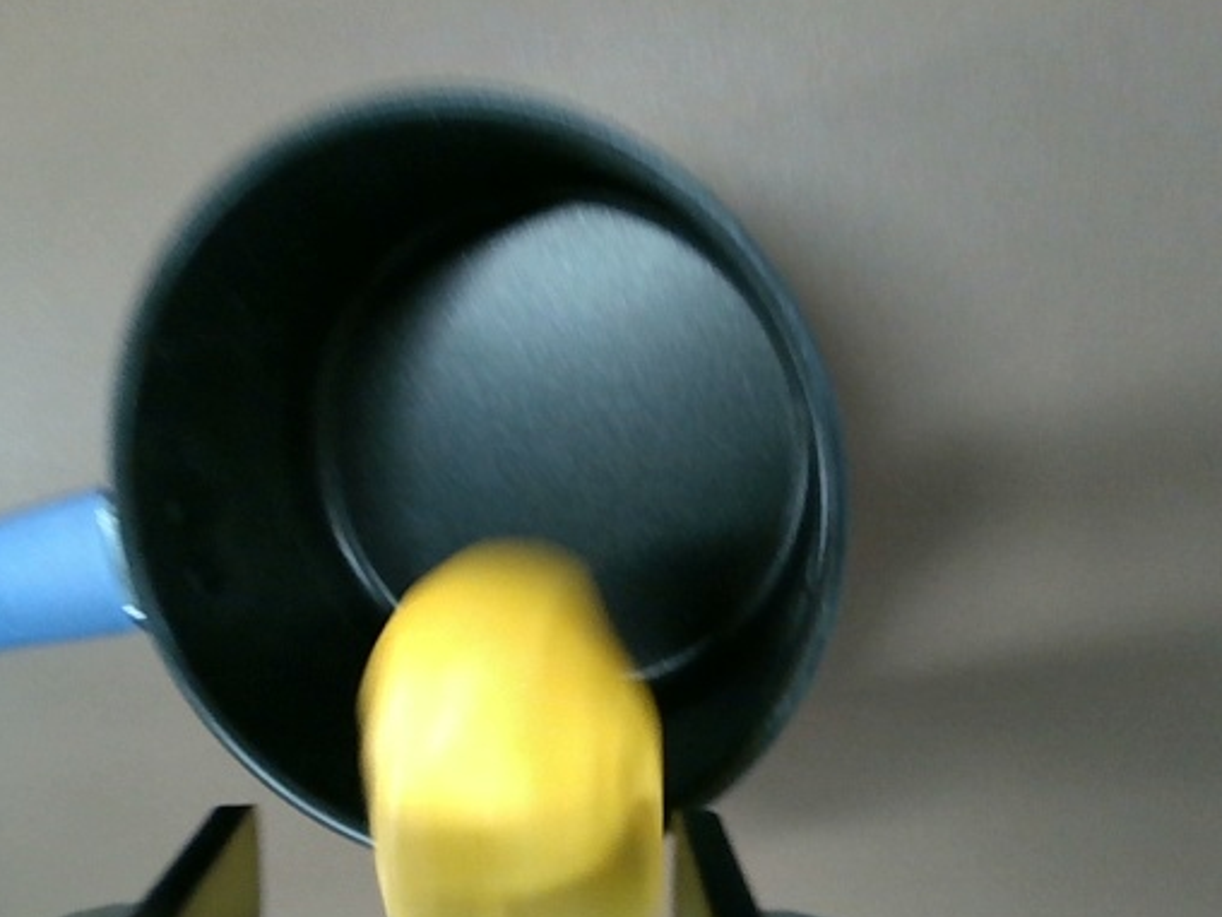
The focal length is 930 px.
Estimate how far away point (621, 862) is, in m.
0.167
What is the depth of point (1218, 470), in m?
0.226
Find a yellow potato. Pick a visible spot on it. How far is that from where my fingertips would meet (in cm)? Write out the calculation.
Where the fingertips would meet: pixel (473, 850), depth: about 16.4 cm
Yellow potato: pixel (506, 713), depth: about 16.2 cm
Forward = object depth - fingertip depth = 16.2 - 16.4 = -0.2 cm
Right of the fingertips: about 0.6 cm
Down from the fingertips: about -2.5 cm
Distance = sqrt(forward^2 + right^2 + down^2) = sqrt((-0.2)^2 + 0.6^2 + (-2.5)^2) = 2.6 cm
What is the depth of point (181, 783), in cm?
35.2
